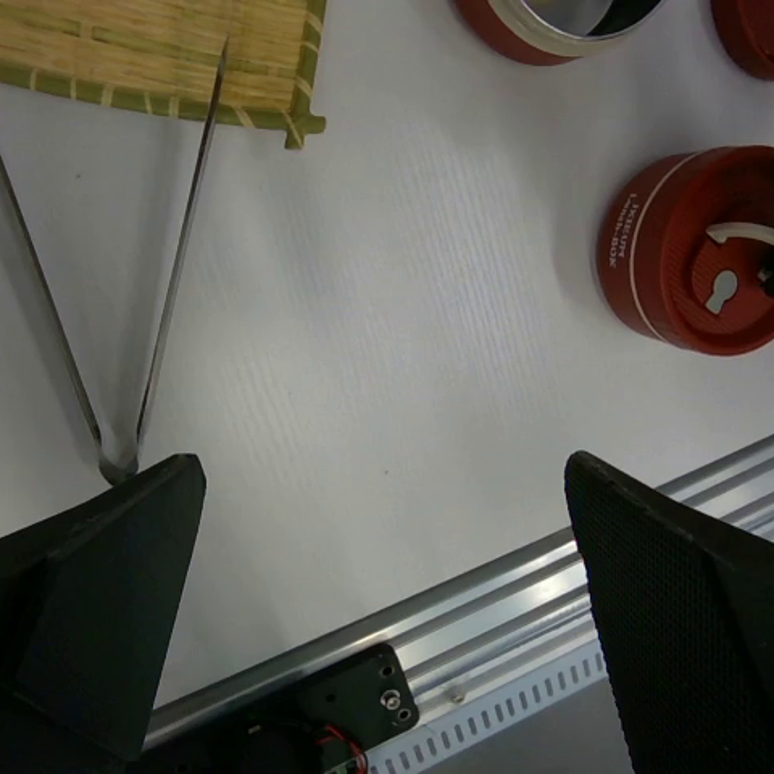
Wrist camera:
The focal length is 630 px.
Measured from the fingertips, the aluminium rail seen at (x=528, y=599) is 34.0 cm away.
